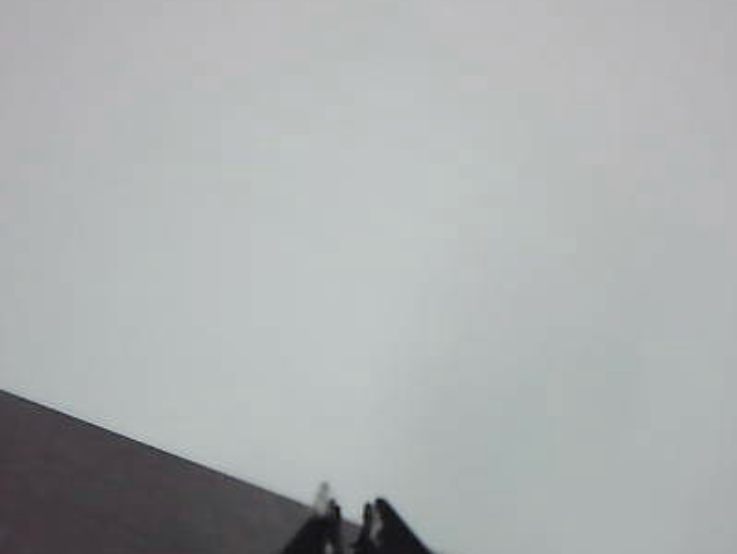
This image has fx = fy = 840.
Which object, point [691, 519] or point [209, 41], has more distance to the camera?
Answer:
point [691, 519]
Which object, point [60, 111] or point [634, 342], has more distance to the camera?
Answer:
point [634, 342]
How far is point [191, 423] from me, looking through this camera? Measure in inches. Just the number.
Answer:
31.7
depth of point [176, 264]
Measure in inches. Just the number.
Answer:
29.7
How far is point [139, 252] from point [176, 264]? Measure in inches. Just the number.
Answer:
1.3
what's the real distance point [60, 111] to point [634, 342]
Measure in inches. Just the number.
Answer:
24.4
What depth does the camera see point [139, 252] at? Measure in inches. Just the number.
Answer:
29.2
